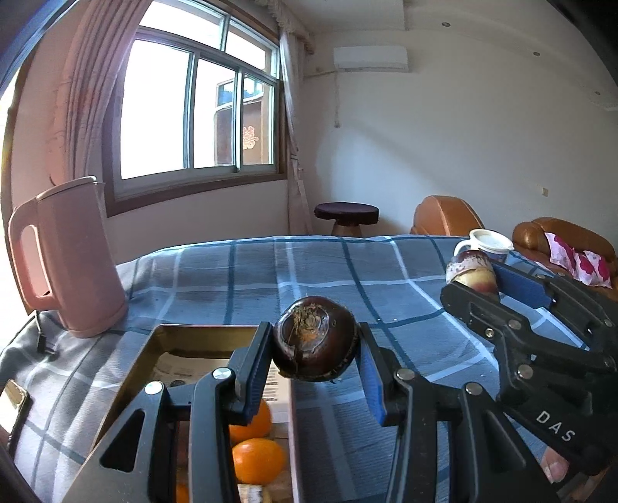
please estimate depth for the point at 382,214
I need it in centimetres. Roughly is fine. 249 centimetres
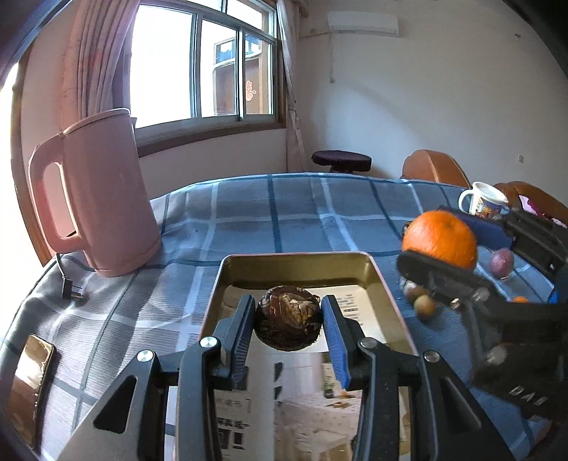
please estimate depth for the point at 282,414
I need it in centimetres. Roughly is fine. 12 centimetres
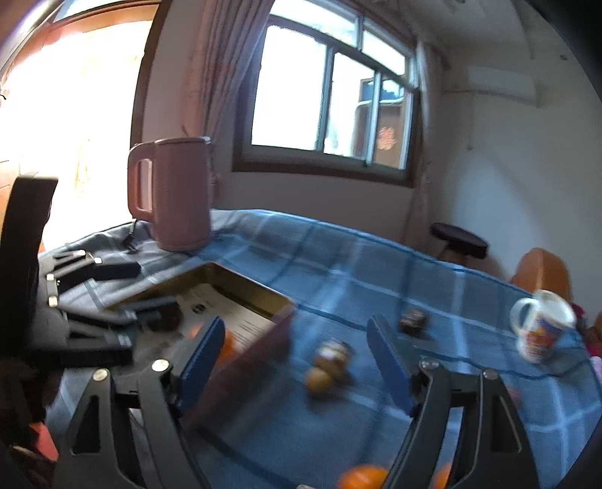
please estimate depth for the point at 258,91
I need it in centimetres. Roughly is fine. 107 centimetres
